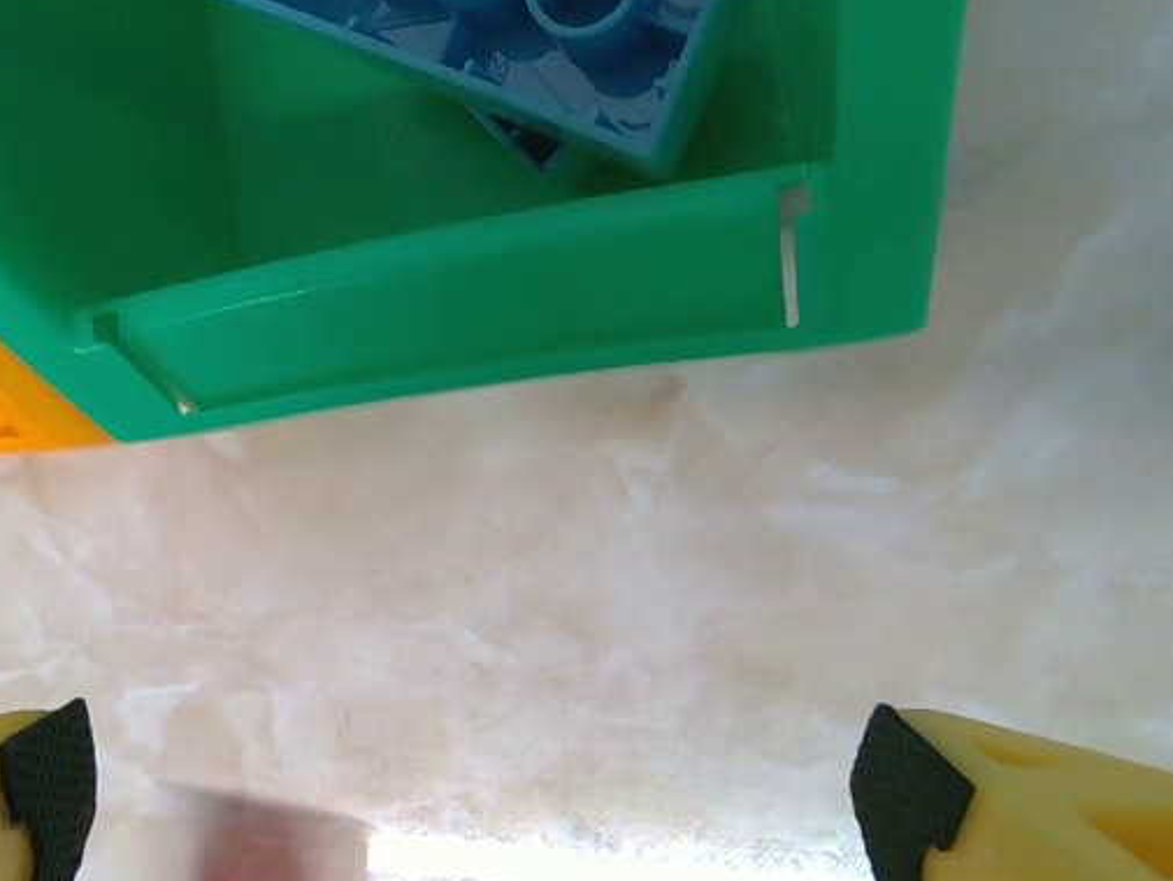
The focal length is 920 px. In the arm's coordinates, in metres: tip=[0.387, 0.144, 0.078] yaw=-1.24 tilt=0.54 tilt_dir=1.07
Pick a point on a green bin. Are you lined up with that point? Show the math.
Green bin: at (512, 321)
Going straight down, the gripper lands at: (615, 594)
Offset right in the image ≈ -0.005 m
Offset up in the image ≈ 0.046 m
Image right, in the arm's axes = (cos(yaw), sin(yaw)) = (cos(-1.24), sin(-1.24)) = (0.325, -0.946)
Image up, in the arm's axes = (-sin(yaw), cos(yaw)) = (0.946, 0.325)
Move = offset right × image right + offset up × image up = -0.005 × (0.325, -0.946) + 0.046 × (0.946, 0.325) = (0.042, 0.020) m
Goal = tip + move = (0.387, 0.144) + (0.042, 0.020) = (0.429, 0.164) m
Length of the move = √(0.042² + 0.020²) = 0.047 m
Lined up (within 0.02 m)? 0.047 ≥ 0.02, so no
